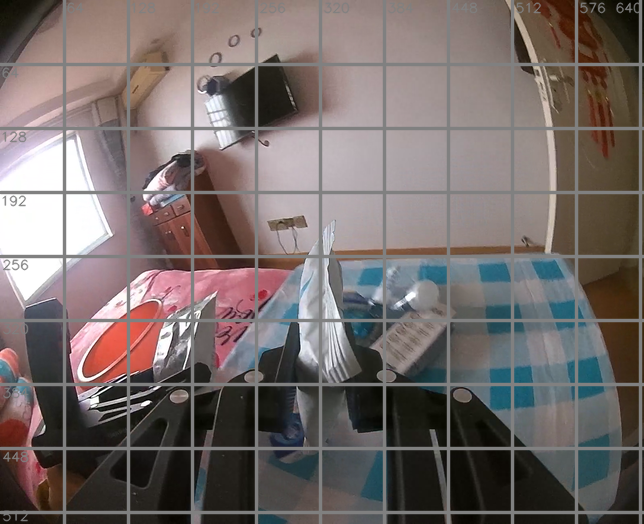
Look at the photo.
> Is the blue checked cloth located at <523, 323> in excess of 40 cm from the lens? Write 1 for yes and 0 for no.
0
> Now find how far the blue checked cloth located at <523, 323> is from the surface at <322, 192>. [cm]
144.3 cm
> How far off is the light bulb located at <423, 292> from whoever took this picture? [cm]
28.7 cm
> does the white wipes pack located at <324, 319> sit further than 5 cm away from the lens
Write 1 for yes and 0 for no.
1
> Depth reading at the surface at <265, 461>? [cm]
21.3 cm
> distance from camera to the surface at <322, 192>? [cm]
155.3 cm
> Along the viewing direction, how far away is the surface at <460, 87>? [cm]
85.3 cm
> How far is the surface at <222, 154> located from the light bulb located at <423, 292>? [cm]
192.0 cm
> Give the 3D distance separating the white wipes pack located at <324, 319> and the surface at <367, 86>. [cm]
138.7 cm
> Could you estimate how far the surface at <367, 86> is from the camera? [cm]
105.2 cm
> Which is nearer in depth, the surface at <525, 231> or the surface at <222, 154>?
the surface at <525, 231>
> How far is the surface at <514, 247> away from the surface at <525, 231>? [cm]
12.4 cm
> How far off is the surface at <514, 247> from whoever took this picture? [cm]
117.2 cm
